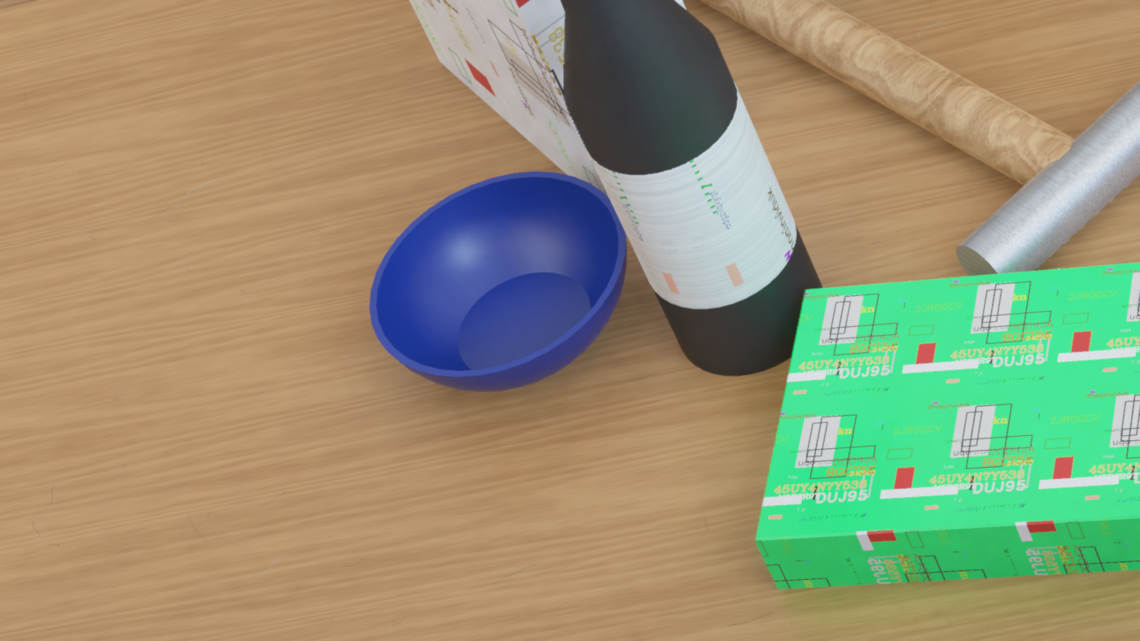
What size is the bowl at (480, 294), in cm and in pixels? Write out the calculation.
Actual size ≈ 10.5 cm
Edges: (380, 342), (622, 227)
Apparent size = √((622 - 380)² + (342 - 227)²) = 268 px
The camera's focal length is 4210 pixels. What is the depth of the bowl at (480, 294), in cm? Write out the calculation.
Depth = focal length × actual size / apparent size = 4210 × 10.5 / 268 = 164.9 cm
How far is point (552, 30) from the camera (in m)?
1.624
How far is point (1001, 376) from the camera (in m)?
1.531
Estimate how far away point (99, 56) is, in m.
1.877
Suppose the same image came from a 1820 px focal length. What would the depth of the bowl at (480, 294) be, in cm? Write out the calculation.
Depth = focal length × actual size / apparent size = 1820 × 10.5 / 268 = 71.3 cm
